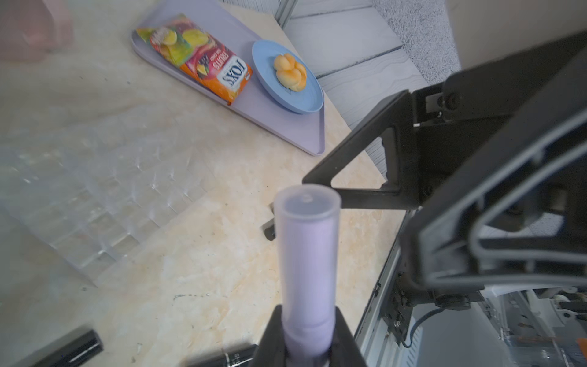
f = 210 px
[INFO] gripper-frame in-plane fingertip move to the snack packet at <204, 60>: left 15.6 centimetres, up 11.9 centimetres
[INFO] gripper-frame in-plane fingertip move to the lilac flat tray at <278, 121>: left 4.4 centimetres, up 2.1 centimetres
[INFO] forward TCP travel left to the snack packet at <204, 60>: 32.5 centimetres
[INFO] estimated depth of the lilac flat tray at <278, 121>: 43.1 centimetres
